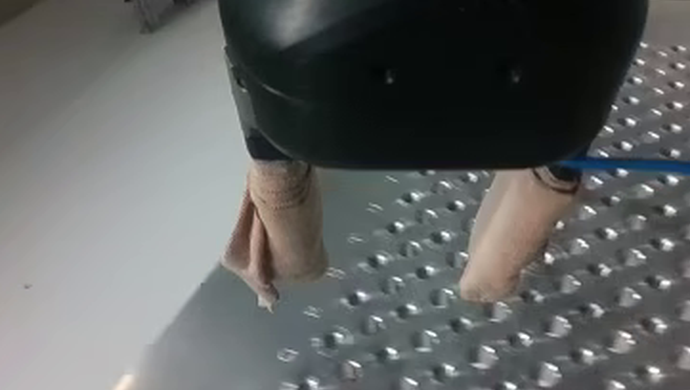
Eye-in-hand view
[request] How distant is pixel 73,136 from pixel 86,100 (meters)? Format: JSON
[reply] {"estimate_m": 0.19}
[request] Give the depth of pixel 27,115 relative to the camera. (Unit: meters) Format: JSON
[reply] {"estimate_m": 1.77}
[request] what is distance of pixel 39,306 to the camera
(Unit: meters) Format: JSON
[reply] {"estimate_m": 1.17}
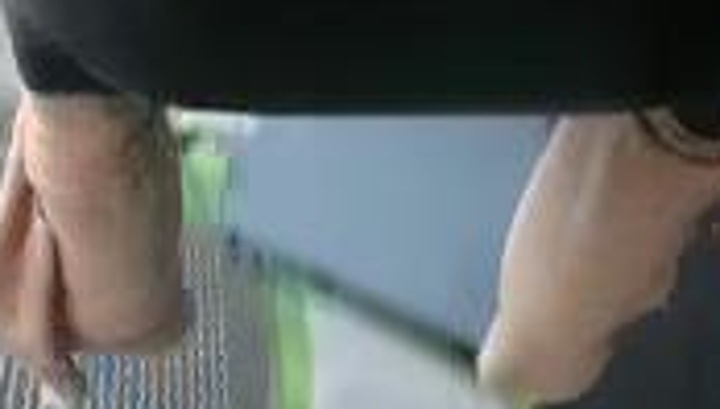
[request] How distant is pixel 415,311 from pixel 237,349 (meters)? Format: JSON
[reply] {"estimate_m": 0.27}
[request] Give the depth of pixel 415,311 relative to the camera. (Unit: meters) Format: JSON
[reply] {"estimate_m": 1.18}
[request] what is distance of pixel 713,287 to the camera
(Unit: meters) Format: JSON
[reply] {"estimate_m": 1.06}
